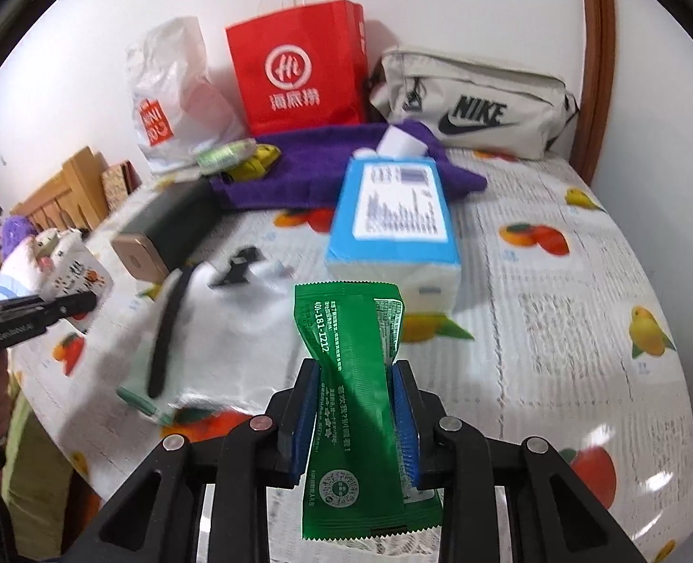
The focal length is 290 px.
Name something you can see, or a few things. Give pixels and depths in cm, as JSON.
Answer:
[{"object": "green snack packet", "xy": [355, 379], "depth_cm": 10.9}]

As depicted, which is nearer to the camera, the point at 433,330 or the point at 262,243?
the point at 433,330

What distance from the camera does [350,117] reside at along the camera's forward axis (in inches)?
18.23

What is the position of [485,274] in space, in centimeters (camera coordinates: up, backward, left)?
(0.7, -23.6, -12.2)

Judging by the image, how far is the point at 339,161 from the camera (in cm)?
41.8

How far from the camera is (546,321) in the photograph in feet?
0.63

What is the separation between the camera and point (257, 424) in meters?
0.07

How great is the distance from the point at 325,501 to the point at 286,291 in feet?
0.58

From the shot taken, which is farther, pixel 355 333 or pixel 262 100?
pixel 262 100

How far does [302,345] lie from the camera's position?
207 mm

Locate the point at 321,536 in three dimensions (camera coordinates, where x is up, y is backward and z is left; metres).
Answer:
(-0.087, -0.071, 0.010)

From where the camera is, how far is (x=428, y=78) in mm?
380

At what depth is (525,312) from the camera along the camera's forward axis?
202 mm

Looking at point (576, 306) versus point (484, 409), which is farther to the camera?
point (576, 306)

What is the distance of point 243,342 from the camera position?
20.8 centimetres

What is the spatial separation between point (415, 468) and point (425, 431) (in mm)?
12

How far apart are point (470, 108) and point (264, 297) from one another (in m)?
0.42
